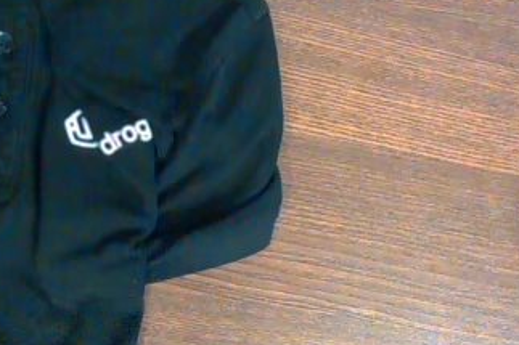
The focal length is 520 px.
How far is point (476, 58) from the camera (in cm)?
32.1
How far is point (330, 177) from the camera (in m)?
0.314
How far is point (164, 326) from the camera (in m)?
0.308
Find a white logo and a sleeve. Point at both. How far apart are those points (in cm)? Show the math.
White logo: pixel (137, 133), depth ≈ 28.6 cm
Sleeve: pixel (219, 182), depth ≈ 29.5 cm
Offset across the image ≈ 5.2 cm
Depth offset = 29.5 − 28.6 = 0.9 cm
Distance = √(offset across the image² + depth offset²) = √(5.2² + 0.9²) = 5.3 cm
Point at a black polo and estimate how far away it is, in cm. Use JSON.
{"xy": [0, 111], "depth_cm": 28.7}
